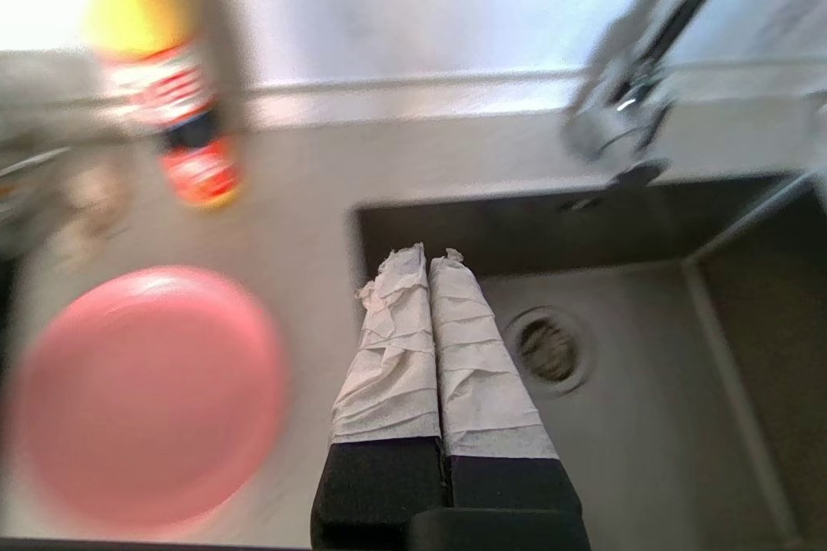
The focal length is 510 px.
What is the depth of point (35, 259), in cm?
43.6
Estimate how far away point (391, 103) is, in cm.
51.4
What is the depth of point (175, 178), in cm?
47.8
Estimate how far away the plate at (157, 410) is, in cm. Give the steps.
Physical size ≈ 20.1 cm
Endpoints: (80, 295), (220, 505)
Apparent size = √((220 - 80)² + (505 - 295)²) = 252 px
Depth = focal length × physical size / apparent size = 510 × 20.1 / 252 = 40.7 cm
